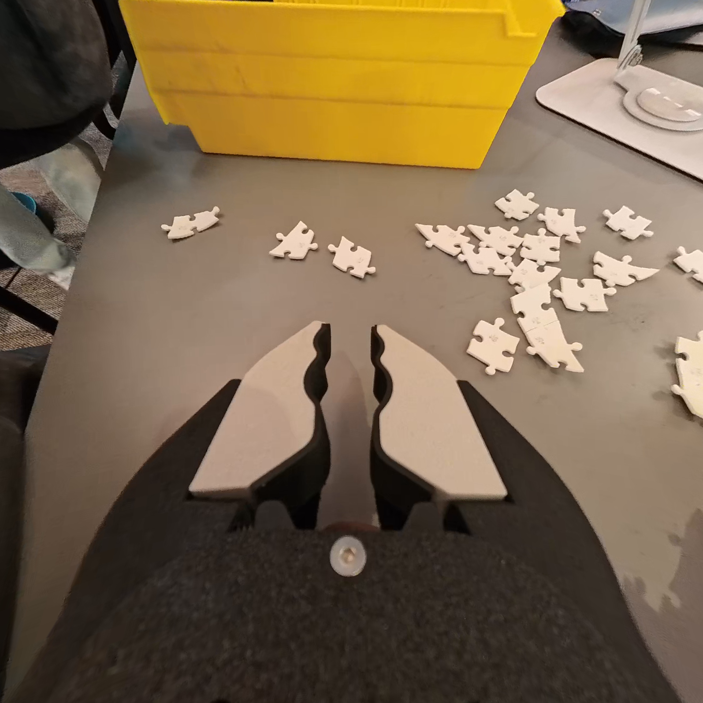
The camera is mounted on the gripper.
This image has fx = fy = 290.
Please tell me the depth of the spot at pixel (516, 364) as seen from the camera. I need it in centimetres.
Approximately 18.4 cm.

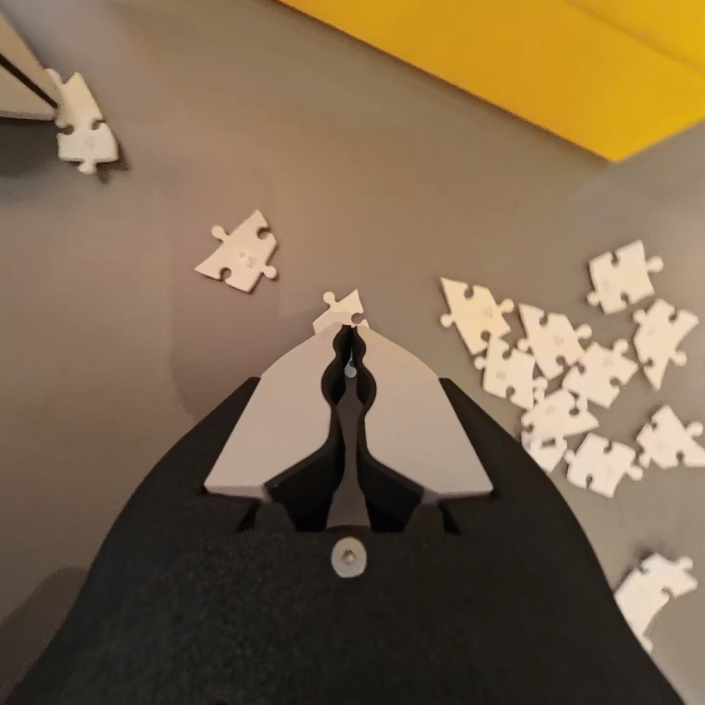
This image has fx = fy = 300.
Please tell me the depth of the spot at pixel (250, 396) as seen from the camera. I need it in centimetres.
Approximately 8.6 cm.

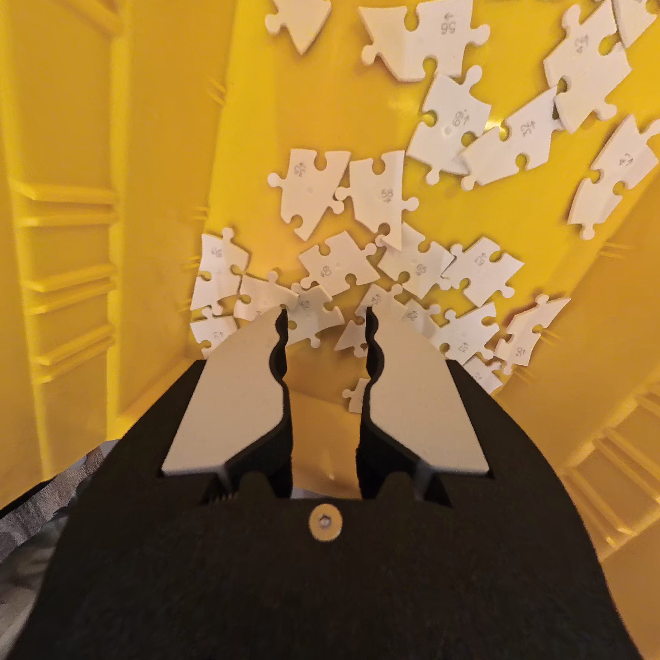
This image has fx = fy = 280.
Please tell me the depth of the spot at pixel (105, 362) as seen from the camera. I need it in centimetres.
Approximately 10.6 cm.

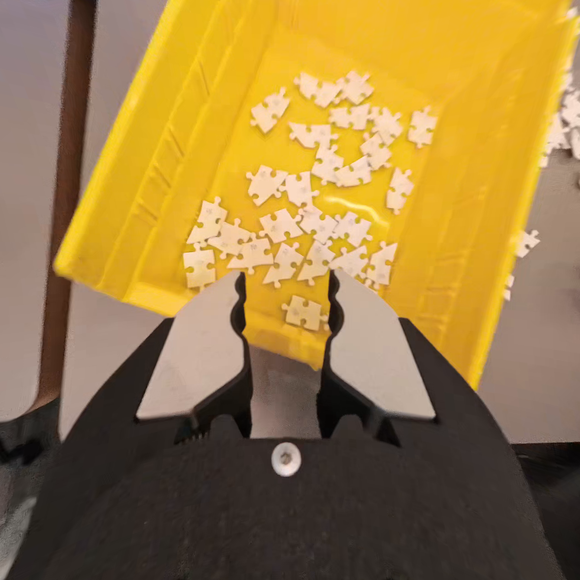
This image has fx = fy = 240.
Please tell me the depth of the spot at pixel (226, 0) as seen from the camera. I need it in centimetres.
Approximately 14.9 cm.

